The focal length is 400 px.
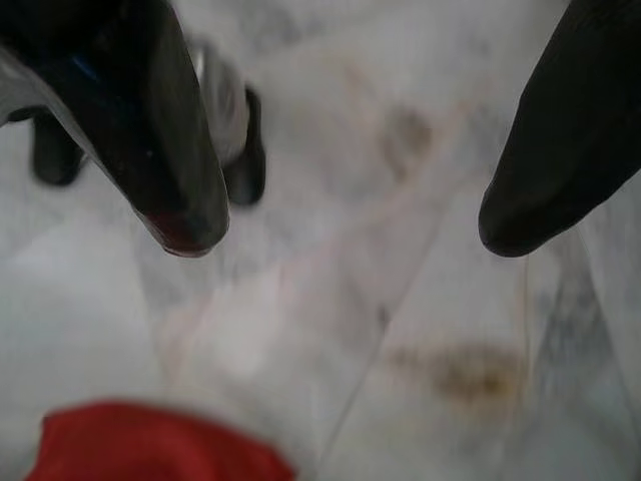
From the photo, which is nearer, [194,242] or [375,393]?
[194,242]

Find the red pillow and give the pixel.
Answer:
[150,446]

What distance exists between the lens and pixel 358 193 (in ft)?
2.049

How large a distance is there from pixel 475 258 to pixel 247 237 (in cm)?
36.7

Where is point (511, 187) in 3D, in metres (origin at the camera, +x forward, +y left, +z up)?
(0.087, -0.042, 0.013)

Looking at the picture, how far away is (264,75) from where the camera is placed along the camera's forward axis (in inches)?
24.16

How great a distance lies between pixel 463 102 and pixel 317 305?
1.316 ft

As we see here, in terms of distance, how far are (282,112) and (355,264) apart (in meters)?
0.264

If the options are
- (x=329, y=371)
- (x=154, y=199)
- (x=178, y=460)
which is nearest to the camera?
(x=154, y=199)

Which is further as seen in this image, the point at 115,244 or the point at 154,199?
the point at 115,244

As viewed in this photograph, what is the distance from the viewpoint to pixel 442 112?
24.78 inches

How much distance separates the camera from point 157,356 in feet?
2.017

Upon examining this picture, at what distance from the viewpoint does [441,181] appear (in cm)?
63.1

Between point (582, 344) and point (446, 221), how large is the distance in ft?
1.032

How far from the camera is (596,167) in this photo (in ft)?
0.213

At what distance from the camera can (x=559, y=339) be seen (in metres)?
0.653

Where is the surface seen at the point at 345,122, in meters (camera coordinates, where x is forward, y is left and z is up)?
(0.621, -0.034, 0.194)

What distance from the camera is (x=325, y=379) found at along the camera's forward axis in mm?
629
